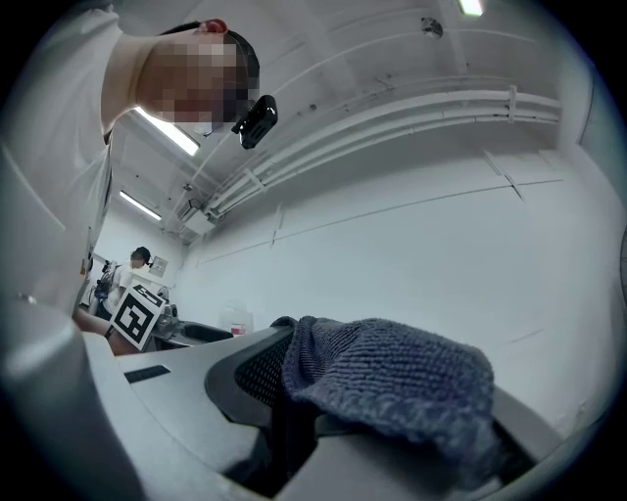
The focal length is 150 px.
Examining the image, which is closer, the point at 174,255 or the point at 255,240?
the point at 255,240

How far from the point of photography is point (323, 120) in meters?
1.590

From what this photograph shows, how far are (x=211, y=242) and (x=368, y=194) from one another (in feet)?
10.199

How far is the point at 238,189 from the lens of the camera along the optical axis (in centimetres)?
181.8

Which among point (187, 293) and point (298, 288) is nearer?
point (298, 288)

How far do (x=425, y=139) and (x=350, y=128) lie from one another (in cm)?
99.7

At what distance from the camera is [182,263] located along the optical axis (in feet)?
11.433

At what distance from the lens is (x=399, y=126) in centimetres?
95.8

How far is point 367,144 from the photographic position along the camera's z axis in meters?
1.145

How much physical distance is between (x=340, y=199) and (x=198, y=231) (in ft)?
10.024

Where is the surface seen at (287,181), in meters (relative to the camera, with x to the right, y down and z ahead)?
(-0.395, -1.093, 2.231)

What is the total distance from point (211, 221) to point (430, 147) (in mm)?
3578

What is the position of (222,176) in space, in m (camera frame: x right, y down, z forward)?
(-1.570, -1.286, 2.218)

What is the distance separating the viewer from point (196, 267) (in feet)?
8.935

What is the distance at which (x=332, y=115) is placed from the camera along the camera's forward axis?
1.530 metres

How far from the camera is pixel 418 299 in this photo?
2.517ft

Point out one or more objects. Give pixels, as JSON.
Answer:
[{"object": "cloth", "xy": [392, 377]}]

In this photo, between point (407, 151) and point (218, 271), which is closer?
point (407, 151)
